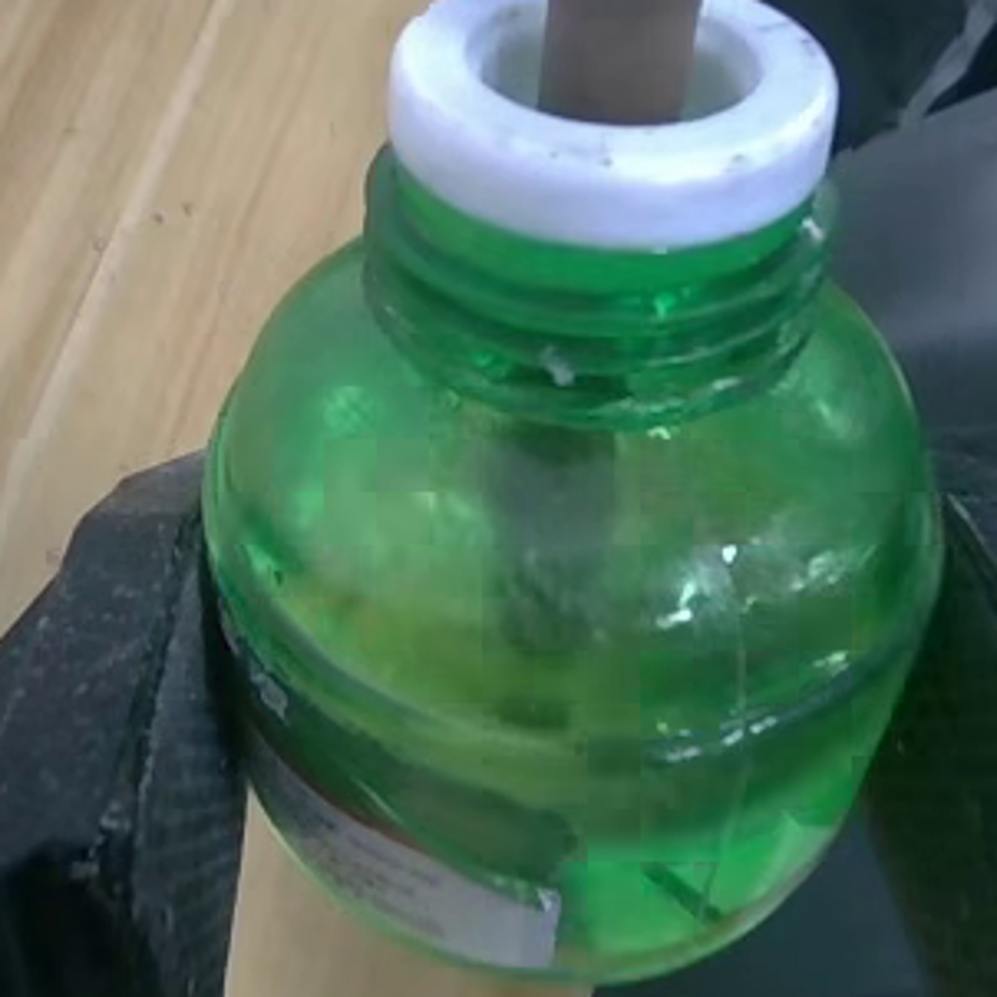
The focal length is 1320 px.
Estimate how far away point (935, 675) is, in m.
0.075
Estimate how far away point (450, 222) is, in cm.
6.2
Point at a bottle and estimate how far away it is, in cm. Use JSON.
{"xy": [572, 519], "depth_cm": 6.4}
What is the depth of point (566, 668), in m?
0.064
